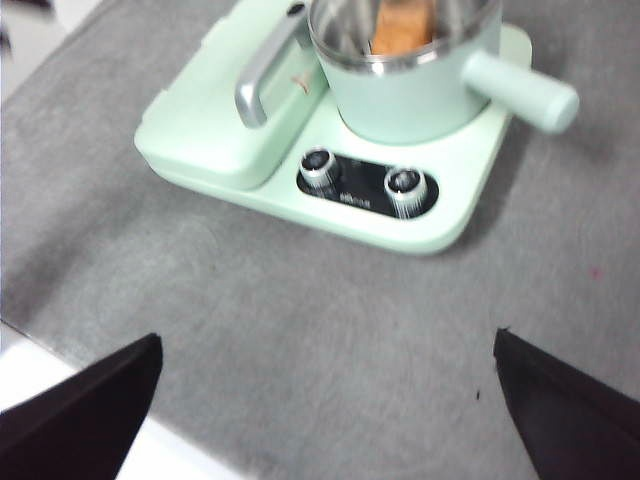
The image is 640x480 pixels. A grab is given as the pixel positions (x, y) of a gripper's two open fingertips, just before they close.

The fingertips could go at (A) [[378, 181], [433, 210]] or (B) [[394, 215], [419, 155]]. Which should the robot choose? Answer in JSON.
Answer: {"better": "A", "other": "blocked"}

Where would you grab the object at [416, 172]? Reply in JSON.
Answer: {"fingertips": [[376, 201], [439, 185]]}

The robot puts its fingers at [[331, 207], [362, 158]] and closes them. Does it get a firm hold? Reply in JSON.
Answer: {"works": false, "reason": "misses"}

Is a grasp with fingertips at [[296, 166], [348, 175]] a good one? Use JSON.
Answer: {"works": true}

